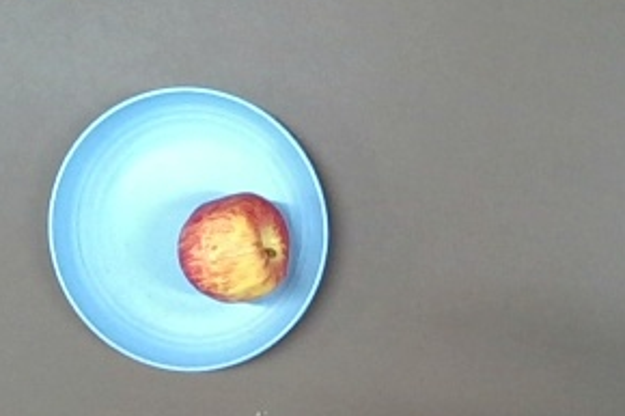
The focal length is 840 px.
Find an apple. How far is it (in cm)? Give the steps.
Location: (238, 248)
Edges: (177, 247), (289, 247)
Size in pixels = 289 - 177 = 112 px
Physical size ≈ 7.4 cm
Distance from the camera = focal length · physical size / size in pixels = 840 · 7.4 / 112 = 55.5 cm
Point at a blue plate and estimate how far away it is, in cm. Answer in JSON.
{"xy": [121, 203], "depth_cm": 60.7}
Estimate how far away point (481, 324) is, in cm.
61.1
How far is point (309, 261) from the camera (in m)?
0.590
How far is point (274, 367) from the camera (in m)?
0.626
